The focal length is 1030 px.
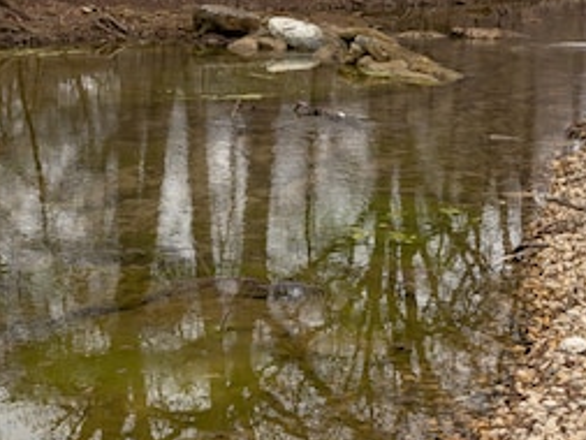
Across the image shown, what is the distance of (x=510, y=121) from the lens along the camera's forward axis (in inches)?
461

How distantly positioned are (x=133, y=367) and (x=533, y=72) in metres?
11.8

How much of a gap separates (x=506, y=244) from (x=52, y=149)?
4570 mm

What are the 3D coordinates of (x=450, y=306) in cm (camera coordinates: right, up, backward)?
(92, -50, -620)

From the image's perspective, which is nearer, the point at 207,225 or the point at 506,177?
the point at 207,225

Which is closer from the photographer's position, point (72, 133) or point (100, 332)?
point (100, 332)

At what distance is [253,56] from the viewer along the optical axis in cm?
1670

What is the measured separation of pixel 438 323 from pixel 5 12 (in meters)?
12.8

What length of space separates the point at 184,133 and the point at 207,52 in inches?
267

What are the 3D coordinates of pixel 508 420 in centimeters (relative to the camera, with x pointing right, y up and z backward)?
(93, -86, -464)

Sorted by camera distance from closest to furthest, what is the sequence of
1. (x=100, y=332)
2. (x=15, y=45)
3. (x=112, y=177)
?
(x=100, y=332)
(x=112, y=177)
(x=15, y=45)

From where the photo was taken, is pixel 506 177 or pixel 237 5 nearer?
pixel 506 177

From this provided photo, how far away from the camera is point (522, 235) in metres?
7.49

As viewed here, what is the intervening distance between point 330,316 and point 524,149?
4.95 m

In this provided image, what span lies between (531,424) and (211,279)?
2.49m

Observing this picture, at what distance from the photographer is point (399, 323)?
5.92 m

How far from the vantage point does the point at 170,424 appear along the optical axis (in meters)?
4.67

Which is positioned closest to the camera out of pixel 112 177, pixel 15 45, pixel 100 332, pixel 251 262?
pixel 100 332

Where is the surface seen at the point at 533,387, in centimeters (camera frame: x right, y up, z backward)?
(111, -77, -494)

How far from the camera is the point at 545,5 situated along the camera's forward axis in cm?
3051

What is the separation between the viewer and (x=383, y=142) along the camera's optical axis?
1036 centimetres

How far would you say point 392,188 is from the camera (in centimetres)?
866

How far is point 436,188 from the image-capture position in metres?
8.69
